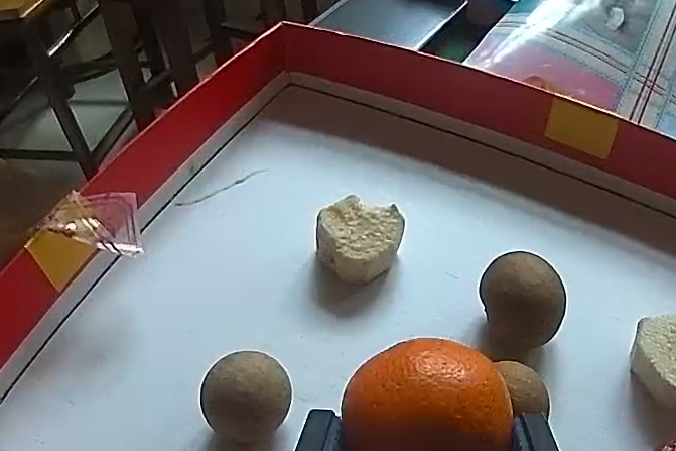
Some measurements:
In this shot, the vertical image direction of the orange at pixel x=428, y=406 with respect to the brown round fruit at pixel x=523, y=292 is down.
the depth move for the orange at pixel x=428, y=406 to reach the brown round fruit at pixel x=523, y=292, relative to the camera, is farther
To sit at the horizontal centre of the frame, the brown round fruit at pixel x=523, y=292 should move left.
